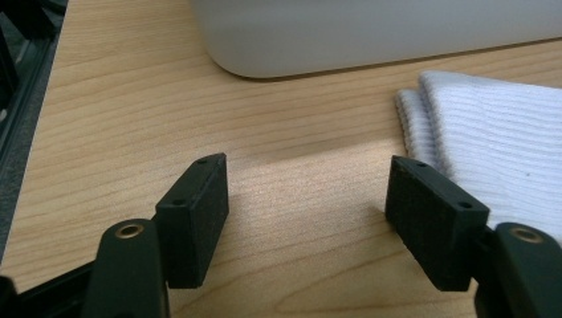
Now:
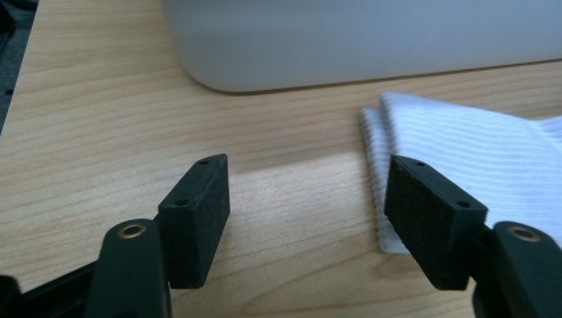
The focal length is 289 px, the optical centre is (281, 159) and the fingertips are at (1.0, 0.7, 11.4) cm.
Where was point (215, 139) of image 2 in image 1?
[242, 128]
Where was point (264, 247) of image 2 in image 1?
[298, 240]
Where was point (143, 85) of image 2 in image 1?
[169, 75]
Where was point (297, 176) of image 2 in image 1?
[330, 166]
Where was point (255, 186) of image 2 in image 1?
[285, 176]
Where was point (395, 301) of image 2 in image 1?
[444, 303]
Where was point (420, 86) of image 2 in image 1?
[465, 65]
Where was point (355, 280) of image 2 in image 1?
[399, 278]
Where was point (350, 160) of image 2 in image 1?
[388, 147]
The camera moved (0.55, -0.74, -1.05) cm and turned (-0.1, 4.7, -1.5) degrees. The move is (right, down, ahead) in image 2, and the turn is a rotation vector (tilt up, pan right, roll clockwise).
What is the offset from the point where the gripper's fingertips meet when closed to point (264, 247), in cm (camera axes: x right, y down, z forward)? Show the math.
In image 1: (298, 240)
Lens distortion: small
Without the rotation = (298, 240) rotated by (0.1, -4.7, 1.5) degrees = (272, 239)
Parallax in x = 272 - 264 = 8 px, too small to triangulate
Estimated depth ≈ 15.4 cm
Right of the camera = (x - centre x) * depth / focal length = (264 - 281) * 15.4 / 289 = -0.9 cm
Down from the camera = (y - centre y) * depth / focal length = (247 - 159) * 15.4 / 289 = 4.7 cm
From the fingertips = (right, down, depth) - fingertips = (-0.9, 4.7, 15.4) - (1.0, 0.7, 11.4) = (-1.9, 4.0, 4.0) cm
If I closed now, would that point be between the fingertips? no
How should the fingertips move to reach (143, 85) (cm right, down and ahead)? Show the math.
In image 1: (169, 75)
Lens distortion: small
Without the rotation = (169, 75) rotated by (0.1, -4.7, 1.5) degrees = (143, 68)
Parallax in y = 68 - 85 = -17 px
Pixels from centre = 68 - 159 = -91 px
Depth = (focal length * move down - pixels from centre * move ahead) / parallax = (289 * (-0.74) - (-91) * (-1.05)) / (-17) = (-213.86 - 95.55) / (-17) = -309.41 / (-17) = 18.2 cm
Right of the camera = (x - centre x) * depth / focal length = (143 - 281) * 18.2 / 289 = -8.7 cm
Down from the camera = (y - centre y) * depth / focal length = (85 - 159) * 18.2 / 289 = -4.7 cm
From the fingertips = (right, down, depth) - fingertips = (-8.7, -4.7, 18.2) - (1.0, 0.7, 11.4) = (-9.7, -5.4, 6.8) cm
If I closed now, would that point be between the fingertips? no
